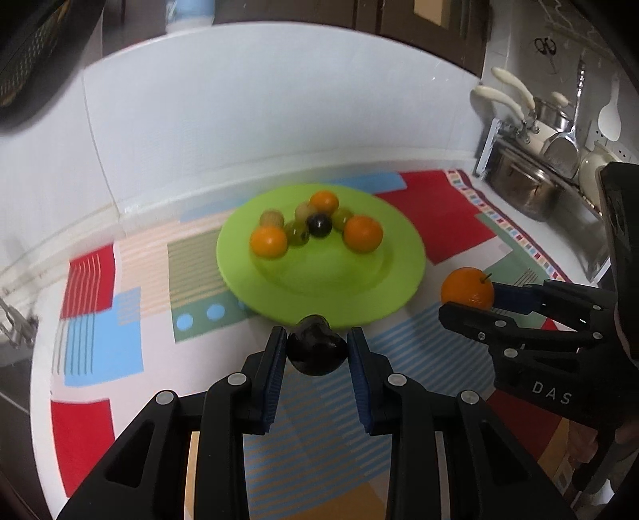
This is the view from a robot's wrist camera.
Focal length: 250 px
Camera-to-point <370, 404> range, in cm? Format: JSON
Answer:
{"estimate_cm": 6.7}
What's nearer the camera in this picture, point <442, 214> or point <299, 304>? Format: JSON
Answer:
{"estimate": "point <299, 304>"}
Say how far the patterned cloth seen at <120, 340> is from point <330, 235>. [cm] Format: JSON
Answer:
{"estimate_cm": 25.0}
Please report the distance between the lens and the patterned cloth seen at <120, 340>. [cm] Format: JSON
Answer:
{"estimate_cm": 17.0}
How far away from the viewer does the green plate seen at <399, 288> sit, in cm? Format: JSON
Answer:
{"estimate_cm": 21.2}
is the dark fruit seen at <316, 351> closer than 5 cm to the camera
Format: JSON
Answer:
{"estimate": false}
From this vantage point, how far off is point <218, 316>, in cm? Format: JSON
Answer:
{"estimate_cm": 20.0}
